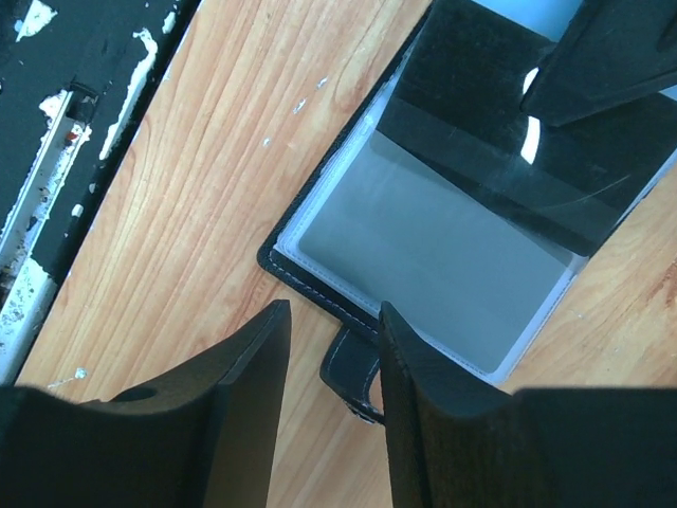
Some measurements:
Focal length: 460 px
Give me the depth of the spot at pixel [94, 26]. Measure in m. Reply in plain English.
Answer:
About 0.147 m from the camera.
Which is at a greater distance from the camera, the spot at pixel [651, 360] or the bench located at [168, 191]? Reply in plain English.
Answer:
Looks like the spot at pixel [651, 360].
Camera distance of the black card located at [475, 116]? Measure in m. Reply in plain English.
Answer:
The camera is 0.144 m from the black card located at [475, 116].
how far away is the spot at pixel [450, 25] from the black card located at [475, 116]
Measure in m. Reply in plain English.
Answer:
Roughly 0.029 m.
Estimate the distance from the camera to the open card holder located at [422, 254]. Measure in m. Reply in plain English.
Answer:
Around 0.160 m.
